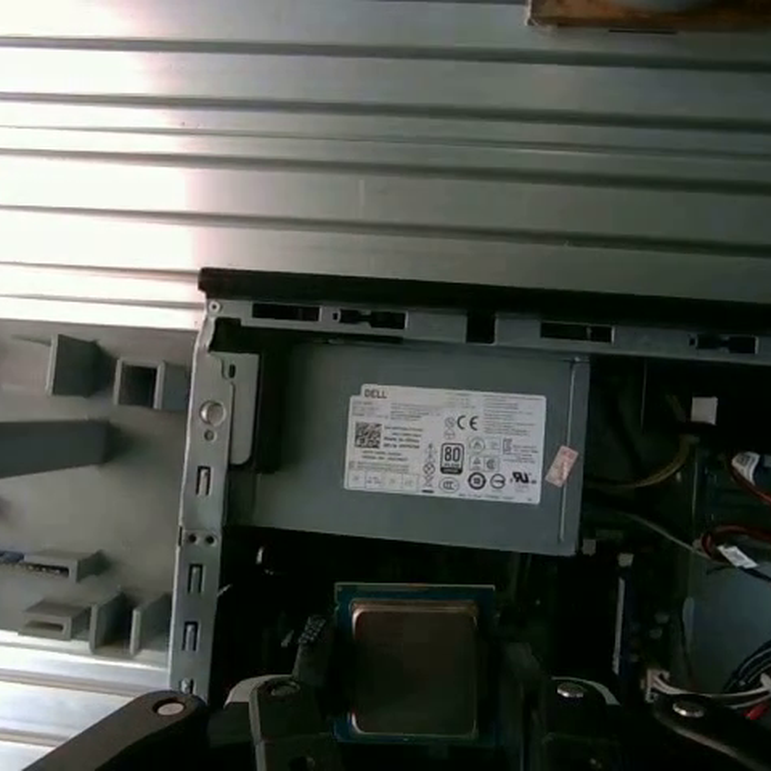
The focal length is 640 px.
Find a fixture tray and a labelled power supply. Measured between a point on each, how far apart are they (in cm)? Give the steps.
Fixture tray: at (8, 465), depth ≈ 31.9 cm
Labelled power supply: at (412, 440), depth ≈ 25.5 cm
Offset in the image plane ≈ 20.1 cm
Depth offset = 31.9 - 25.5 = 6.4 cm
Distance = sqrt(offset in the image plane^2 + depth offset^2) = sqrt(20.1^2 + 6.4^2) = 21.1 cm
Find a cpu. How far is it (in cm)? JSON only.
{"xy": [415, 667], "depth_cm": 14.9}
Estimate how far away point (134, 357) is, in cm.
42.3
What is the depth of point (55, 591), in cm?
41.9
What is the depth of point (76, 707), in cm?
42.1
